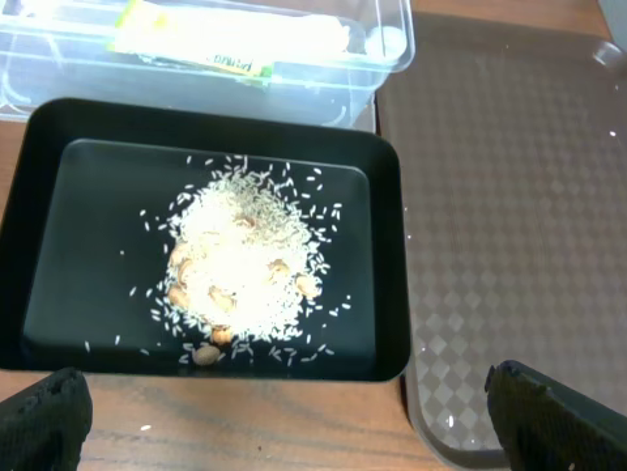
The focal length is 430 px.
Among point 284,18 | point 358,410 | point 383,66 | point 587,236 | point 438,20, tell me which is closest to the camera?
point 383,66

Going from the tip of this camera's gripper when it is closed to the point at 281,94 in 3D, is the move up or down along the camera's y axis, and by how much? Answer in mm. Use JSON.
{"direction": "up", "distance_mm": 137}

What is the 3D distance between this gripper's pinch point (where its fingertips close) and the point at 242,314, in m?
0.21

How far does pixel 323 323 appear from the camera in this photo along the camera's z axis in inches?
12.49

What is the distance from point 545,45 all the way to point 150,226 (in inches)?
17.50

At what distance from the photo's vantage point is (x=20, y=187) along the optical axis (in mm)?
266

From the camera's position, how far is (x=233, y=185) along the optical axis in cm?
33.6

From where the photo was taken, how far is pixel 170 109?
30.4cm

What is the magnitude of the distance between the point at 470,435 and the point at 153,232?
0.908ft

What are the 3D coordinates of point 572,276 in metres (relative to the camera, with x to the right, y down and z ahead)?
(0.224, 0.036, 0.381)

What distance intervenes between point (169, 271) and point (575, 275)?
342mm

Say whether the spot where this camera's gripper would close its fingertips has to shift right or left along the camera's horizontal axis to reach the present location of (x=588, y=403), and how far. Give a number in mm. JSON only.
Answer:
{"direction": "right", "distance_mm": 54}

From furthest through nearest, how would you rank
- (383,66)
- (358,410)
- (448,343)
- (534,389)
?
(448,343) > (358,410) > (383,66) > (534,389)

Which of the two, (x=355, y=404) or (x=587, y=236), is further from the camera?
(x=587, y=236)

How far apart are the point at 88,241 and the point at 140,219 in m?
0.04

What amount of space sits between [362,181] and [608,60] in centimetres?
33.3

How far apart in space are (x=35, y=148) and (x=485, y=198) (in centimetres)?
36.2

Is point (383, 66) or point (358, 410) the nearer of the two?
point (383, 66)

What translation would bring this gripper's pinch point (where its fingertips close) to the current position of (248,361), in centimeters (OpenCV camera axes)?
(-3.9, 5.5, 20.1)

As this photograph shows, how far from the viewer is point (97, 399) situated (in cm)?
26.9

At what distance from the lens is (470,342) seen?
33.9cm

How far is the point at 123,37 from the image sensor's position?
247mm

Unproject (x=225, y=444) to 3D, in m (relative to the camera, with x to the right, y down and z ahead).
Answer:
(-0.059, 0.139, 0.278)

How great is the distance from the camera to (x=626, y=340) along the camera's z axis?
0.37 m

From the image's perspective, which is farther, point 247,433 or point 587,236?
point 587,236

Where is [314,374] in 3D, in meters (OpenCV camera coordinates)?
(0.000, 0.100, 0.304)

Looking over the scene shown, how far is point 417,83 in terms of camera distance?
0.41 m
